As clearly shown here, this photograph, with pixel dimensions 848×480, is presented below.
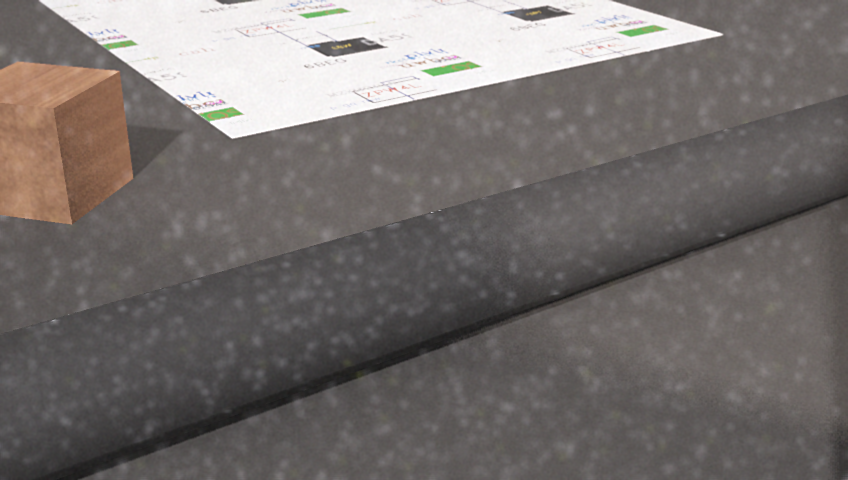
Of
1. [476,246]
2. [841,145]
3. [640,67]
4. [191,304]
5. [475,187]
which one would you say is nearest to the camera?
[191,304]

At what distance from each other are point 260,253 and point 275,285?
66mm

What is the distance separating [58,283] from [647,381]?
0.128 metres

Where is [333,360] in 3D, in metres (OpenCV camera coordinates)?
(-0.016, 0.021, 0.186)

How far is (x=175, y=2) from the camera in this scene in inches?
18.13

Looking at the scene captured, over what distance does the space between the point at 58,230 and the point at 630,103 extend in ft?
0.600

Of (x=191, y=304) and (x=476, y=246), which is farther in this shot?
(x=476, y=246)

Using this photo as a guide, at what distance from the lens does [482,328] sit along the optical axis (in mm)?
217

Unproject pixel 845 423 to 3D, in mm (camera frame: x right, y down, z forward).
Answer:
(75, 33, 188)

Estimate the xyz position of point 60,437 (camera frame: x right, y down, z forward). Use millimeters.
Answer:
(-55, 30, 160)

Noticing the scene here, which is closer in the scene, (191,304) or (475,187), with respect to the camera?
(191,304)

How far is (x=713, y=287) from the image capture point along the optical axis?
23.3 cm

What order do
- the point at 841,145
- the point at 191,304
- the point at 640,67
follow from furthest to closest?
the point at 640,67 → the point at 841,145 → the point at 191,304

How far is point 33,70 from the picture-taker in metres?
0.273

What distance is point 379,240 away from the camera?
0.195m

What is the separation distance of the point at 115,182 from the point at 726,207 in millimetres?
154

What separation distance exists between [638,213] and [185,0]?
30.2 cm

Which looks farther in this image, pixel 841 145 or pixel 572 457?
pixel 841 145

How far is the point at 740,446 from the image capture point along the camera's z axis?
7.16 inches

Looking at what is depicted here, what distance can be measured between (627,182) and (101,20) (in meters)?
0.284

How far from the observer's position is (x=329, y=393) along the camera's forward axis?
7.70 inches

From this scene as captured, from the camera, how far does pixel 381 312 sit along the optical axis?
7.43 inches

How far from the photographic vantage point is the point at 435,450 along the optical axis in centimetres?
18.1
